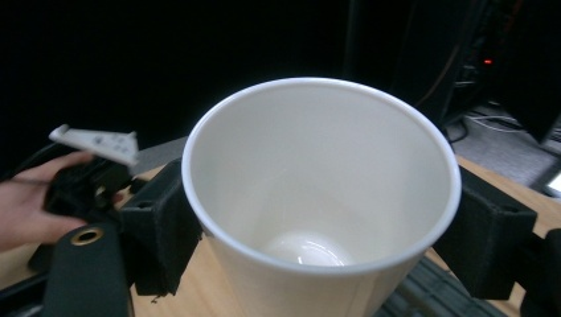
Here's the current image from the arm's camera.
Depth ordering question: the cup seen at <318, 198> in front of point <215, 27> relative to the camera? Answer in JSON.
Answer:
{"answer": true}
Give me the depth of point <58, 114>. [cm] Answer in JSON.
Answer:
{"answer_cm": 86.6}
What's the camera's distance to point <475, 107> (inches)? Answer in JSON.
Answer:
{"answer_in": 70.4}
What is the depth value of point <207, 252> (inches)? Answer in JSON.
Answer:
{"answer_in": 12.7}
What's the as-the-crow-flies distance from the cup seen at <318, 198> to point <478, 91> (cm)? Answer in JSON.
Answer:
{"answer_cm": 198.0}
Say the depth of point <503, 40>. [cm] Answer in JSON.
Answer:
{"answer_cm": 161.0}
